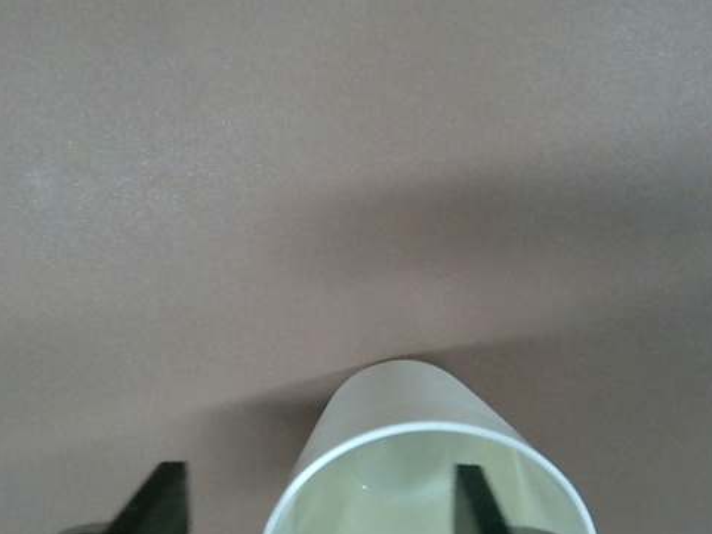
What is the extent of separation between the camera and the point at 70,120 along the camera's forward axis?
7.61 inches

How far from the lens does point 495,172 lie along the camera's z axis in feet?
0.640

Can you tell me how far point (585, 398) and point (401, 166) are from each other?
10.6cm

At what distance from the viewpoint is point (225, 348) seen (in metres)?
0.203

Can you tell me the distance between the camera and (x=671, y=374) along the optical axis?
0.203 meters

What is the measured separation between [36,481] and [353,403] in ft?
0.441

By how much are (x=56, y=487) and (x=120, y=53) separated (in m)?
0.157

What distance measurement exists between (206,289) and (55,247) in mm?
54

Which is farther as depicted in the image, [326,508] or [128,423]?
[128,423]

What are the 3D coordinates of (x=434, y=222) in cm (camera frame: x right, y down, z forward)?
(2.7, -1.5, 19.7)

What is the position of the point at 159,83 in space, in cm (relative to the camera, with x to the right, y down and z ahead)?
(-6.5, -6.1, 19.2)

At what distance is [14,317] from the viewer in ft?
0.661

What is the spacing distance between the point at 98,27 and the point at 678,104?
0.635 feet

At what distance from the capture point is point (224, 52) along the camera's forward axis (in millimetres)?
191

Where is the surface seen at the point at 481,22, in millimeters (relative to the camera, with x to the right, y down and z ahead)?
(41, -80, 189)

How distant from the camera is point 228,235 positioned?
0.198m

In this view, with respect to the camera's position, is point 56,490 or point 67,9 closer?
point 67,9

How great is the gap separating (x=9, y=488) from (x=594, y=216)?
23.4 centimetres

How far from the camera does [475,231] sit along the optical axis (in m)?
0.197

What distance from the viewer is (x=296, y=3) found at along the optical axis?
0.620 feet
